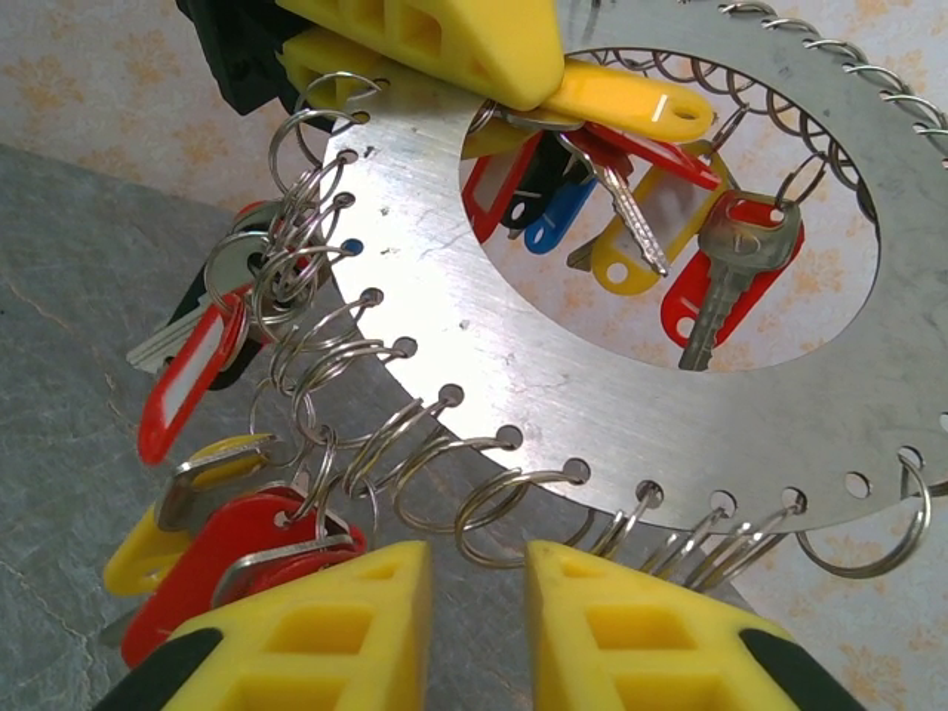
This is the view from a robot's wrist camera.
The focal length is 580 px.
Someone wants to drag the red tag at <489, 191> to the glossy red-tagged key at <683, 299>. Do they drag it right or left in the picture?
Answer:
Right.
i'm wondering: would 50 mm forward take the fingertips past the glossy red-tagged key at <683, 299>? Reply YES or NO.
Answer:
NO.
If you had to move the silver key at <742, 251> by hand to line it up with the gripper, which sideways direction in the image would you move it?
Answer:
Left.
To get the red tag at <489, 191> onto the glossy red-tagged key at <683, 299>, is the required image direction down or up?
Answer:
Down.
